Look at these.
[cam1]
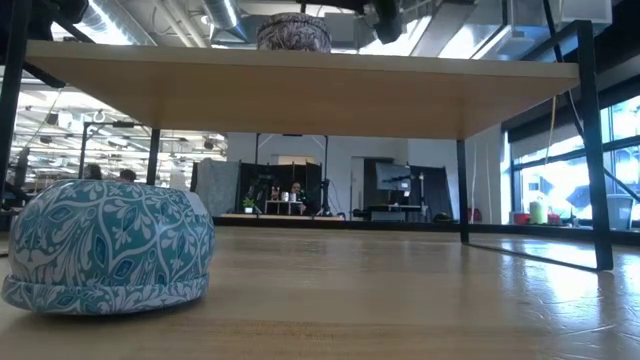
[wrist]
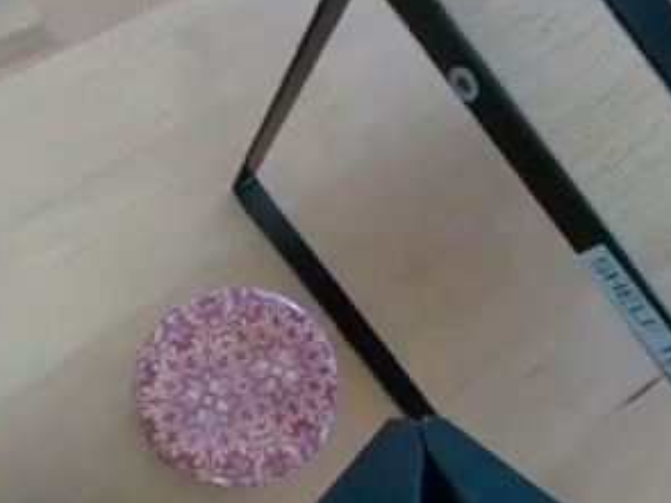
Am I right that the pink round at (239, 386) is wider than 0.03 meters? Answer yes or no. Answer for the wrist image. Yes
